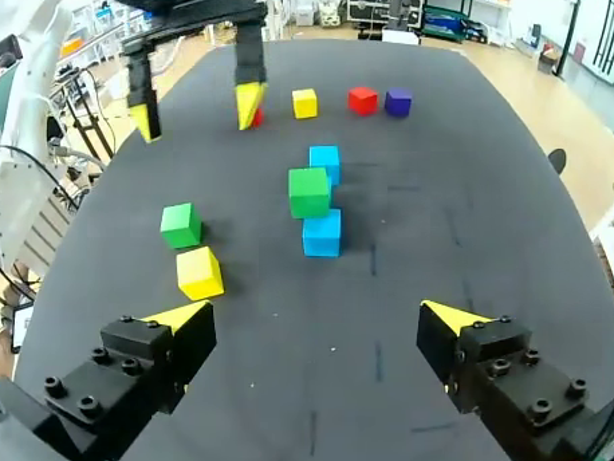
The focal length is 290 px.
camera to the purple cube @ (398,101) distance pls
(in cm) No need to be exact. 35 cm
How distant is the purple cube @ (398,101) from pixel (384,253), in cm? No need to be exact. 24 cm
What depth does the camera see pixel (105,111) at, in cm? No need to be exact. 220 cm
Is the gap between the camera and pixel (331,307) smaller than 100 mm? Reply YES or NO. NO
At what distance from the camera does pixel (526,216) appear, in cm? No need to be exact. 25 cm
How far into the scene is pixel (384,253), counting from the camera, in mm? 244 mm
